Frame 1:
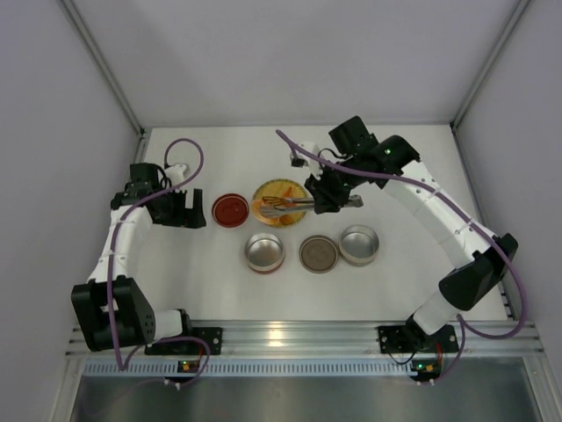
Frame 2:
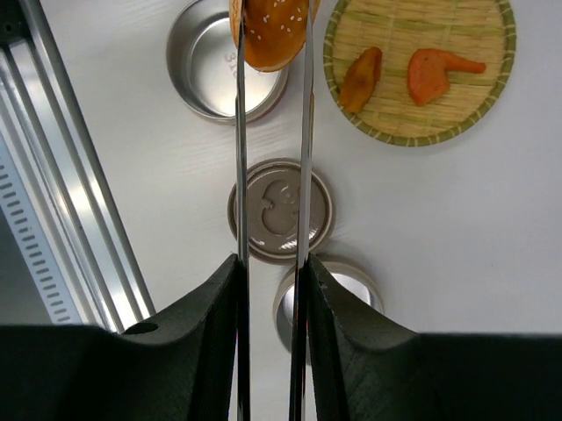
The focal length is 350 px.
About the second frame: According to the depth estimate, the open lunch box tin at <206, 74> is 36.5 centimeters from the camera.
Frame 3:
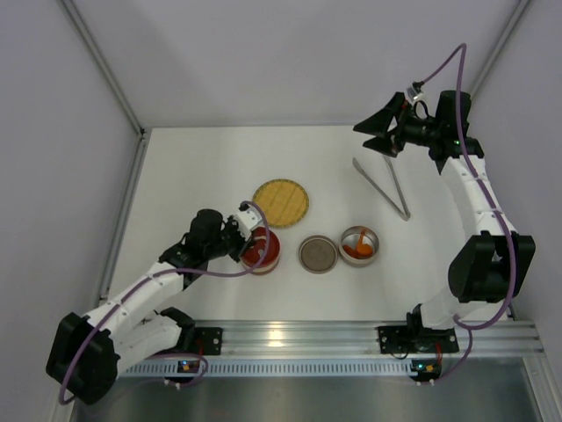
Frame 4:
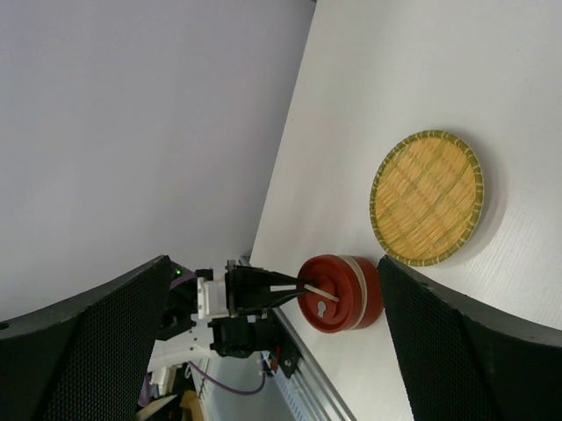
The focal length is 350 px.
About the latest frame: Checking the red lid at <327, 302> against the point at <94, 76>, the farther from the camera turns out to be the point at <94, 76>.
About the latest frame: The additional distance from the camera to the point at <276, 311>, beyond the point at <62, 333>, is 70.6 centimeters.
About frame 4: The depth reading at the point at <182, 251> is 95.0 centimeters.
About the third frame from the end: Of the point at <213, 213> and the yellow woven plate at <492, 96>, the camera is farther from the point at <213, 213>.
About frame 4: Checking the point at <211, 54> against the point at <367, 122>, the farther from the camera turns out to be the point at <211, 54>.
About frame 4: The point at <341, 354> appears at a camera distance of 58.5 centimeters.
